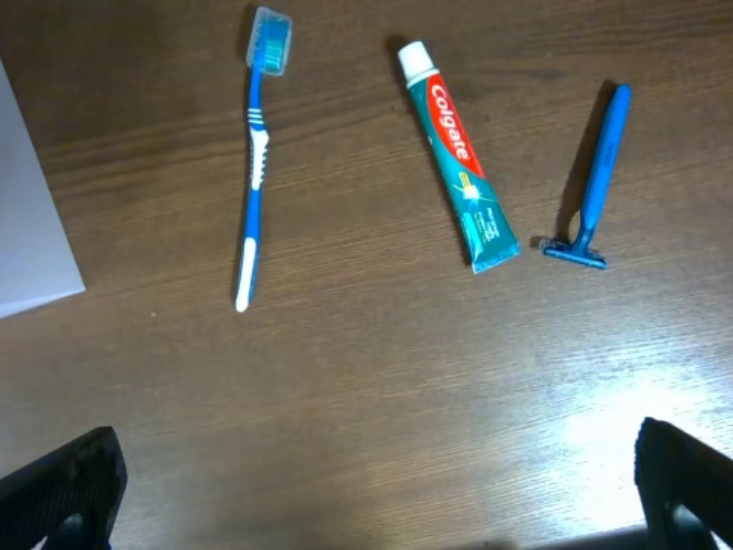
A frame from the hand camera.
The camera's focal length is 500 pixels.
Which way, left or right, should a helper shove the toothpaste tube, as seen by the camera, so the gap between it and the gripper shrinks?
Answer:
left
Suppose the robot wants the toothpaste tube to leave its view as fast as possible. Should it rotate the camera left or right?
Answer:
left
